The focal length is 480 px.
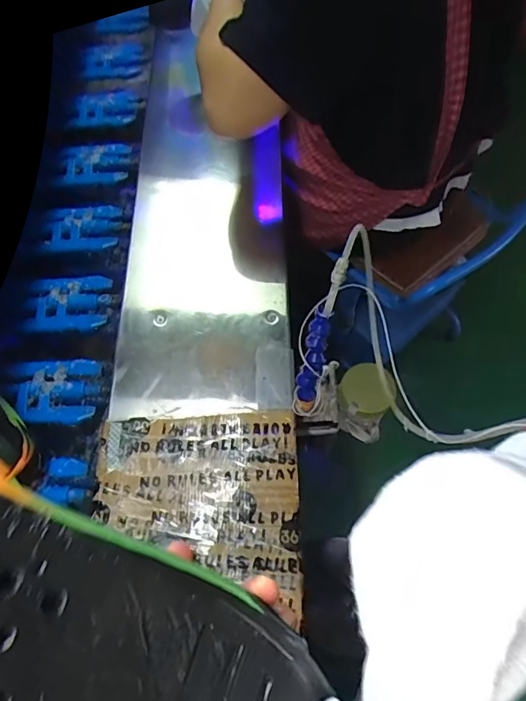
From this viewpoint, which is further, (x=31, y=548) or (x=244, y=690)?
(x=244, y=690)

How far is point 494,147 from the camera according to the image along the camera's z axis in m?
0.931

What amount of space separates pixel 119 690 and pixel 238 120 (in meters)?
0.656

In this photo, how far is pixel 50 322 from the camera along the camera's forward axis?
710mm

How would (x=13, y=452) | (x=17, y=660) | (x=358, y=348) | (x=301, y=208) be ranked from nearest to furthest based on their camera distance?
(x=17, y=660)
(x=13, y=452)
(x=301, y=208)
(x=358, y=348)

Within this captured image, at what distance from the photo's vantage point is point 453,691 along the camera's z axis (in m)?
0.168

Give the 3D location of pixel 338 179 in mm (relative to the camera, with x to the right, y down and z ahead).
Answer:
(134, -304, 850)

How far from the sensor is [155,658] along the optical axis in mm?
192

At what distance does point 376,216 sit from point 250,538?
1.963 feet

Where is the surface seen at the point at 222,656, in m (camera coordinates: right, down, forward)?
(-0.018, 0.133, 0.208)

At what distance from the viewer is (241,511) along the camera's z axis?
559 mm

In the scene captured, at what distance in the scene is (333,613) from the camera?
1244mm

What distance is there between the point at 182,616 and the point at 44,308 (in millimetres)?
624

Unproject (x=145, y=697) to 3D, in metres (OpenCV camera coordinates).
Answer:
(-0.045, 0.133, 0.183)

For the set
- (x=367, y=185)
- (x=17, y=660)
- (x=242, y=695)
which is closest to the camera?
(x=17, y=660)

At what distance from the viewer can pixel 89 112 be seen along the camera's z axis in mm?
900

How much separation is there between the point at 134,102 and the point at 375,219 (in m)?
0.523

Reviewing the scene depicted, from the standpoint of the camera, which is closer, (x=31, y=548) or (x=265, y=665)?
(x=31, y=548)

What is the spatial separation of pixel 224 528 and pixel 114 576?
0.383 m

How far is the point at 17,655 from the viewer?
159mm

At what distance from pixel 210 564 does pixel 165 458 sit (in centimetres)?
13.4

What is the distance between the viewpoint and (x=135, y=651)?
0.187 metres

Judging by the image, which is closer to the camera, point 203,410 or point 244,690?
point 244,690
